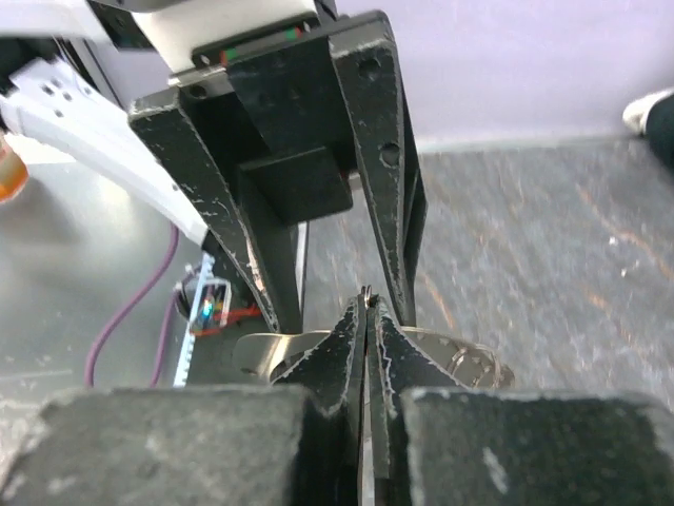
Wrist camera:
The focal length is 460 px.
(1) Range to pixel [425, 453]? Measure in mm. Leave out the unit.
Solution: 30
(2) Compared with pixel [198, 260], is pixel [170, 104] farther from the camera?
Solution: no
(3) Report the depth value at pixel [667, 210]. Measure in mm. Leave out the unit.
Solution: 553
(4) Distance of pixel [580, 295] from the lens? Measure in mm. Leave out the unit.
Solution: 496
(5) Measure how far pixel [198, 260] and pixel [669, 196] are from each other. Measure in mm. Leave out the unit.
Solution: 618
(6) Give me the range from the camera to pixel [344, 347]. Measure in mm. Leave out the unit.
Solution: 98
(7) How far back from the lens is pixel [669, 196]? Measure in mm. Leave out the unit.
Solution: 567
